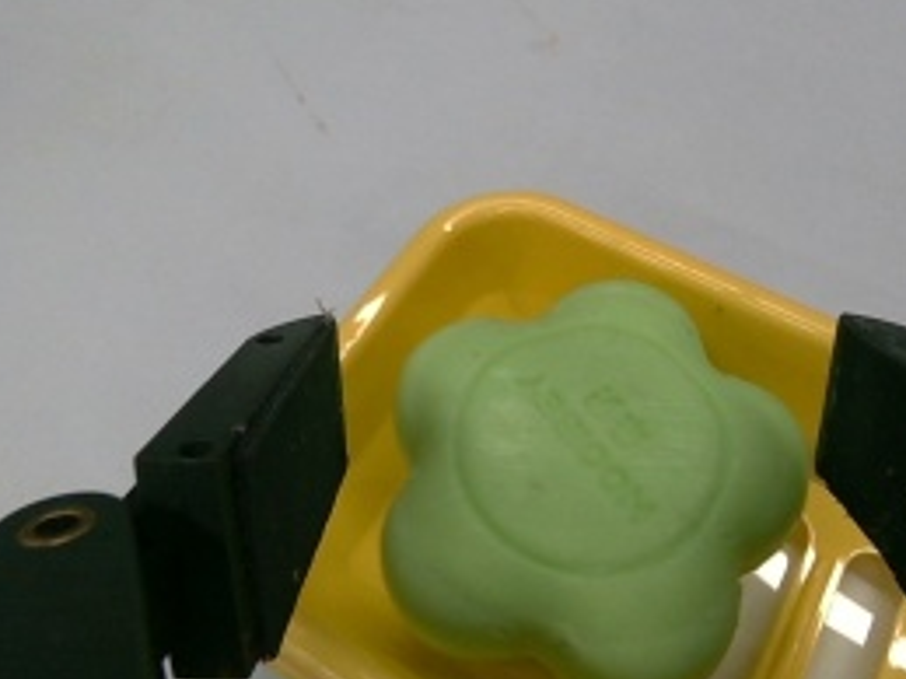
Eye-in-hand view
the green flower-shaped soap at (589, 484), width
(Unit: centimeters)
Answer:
5.7 cm
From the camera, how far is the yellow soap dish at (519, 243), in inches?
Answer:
5.8 in
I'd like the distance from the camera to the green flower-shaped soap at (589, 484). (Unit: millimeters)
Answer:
104 mm
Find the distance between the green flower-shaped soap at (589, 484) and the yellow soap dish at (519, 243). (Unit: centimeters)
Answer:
5.9 cm
